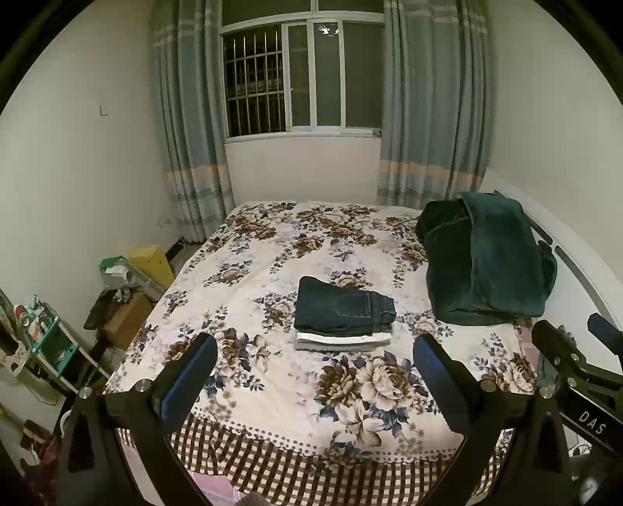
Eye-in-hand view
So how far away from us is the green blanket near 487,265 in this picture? 80 cm
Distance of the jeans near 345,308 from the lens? 79 cm
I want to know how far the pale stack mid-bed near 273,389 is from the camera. 67 cm
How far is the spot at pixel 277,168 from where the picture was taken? 196 cm
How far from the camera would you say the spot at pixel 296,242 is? 136 cm
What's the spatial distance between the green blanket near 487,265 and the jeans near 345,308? 63 cm
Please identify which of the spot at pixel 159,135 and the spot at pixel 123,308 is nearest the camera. the spot at pixel 123,308
